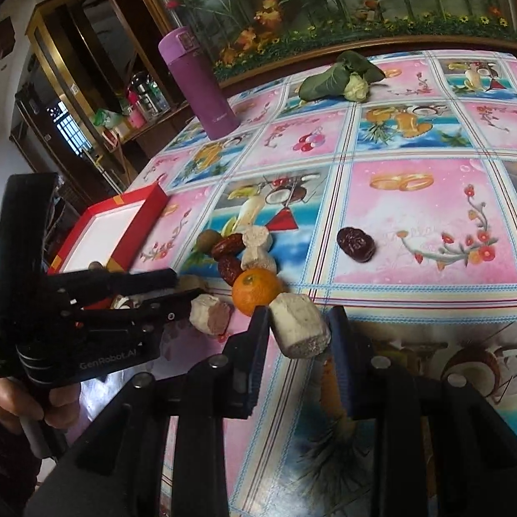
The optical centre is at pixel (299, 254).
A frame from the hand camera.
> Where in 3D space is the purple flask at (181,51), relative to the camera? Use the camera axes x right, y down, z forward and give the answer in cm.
(-18.0, -30.8, 27.7)
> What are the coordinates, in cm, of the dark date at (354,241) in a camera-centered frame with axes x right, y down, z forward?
(3.5, -0.5, 15.3)
